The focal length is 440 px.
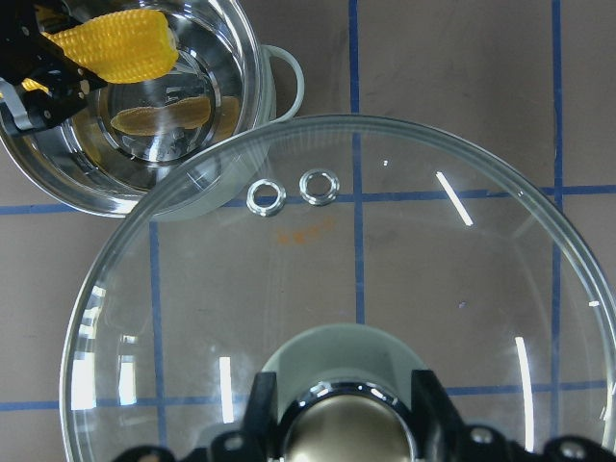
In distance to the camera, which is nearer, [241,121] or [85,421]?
[85,421]

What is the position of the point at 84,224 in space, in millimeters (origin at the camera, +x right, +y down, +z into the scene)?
(-268, -4, 518)

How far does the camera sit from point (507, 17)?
1.661 feet

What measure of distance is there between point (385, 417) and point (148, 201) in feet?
0.447

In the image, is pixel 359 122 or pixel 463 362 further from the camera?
pixel 463 362

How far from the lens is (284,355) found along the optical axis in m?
0.153

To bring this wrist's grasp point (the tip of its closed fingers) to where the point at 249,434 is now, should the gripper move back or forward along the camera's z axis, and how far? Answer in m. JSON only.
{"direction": "back", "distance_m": 0.046}

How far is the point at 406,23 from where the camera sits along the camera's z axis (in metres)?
0.506

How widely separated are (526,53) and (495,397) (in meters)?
0.396

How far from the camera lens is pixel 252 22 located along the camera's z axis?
1.656 ft

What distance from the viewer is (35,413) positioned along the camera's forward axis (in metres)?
0.532

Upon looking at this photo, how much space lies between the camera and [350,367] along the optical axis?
14.6 centimetres

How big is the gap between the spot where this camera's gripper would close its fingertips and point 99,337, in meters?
0.115

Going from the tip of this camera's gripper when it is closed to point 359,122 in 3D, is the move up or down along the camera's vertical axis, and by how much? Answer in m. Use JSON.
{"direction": "up", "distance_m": 0.108}

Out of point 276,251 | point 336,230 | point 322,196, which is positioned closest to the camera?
point 322,196

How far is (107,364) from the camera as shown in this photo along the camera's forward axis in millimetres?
204

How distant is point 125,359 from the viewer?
225 mm

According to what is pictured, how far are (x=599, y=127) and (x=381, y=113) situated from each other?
25.4cm

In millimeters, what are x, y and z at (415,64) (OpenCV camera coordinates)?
(116, -187, 509)

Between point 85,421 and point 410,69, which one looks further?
point 410,69

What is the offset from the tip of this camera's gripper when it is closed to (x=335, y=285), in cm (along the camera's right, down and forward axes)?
(1.3, 0.4, 33.9)

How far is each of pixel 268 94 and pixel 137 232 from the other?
0.760ft

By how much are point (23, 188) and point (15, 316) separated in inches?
5.98

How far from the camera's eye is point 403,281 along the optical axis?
50.8cm

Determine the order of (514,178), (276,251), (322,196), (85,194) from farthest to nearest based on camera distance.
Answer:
1. (85,194)
2. (276,251)
3. (322,196)
4. (514,178)

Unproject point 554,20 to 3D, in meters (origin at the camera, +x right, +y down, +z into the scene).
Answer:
(0.276, -0.238, 0.507)

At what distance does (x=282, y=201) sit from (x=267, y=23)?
32.6 cm
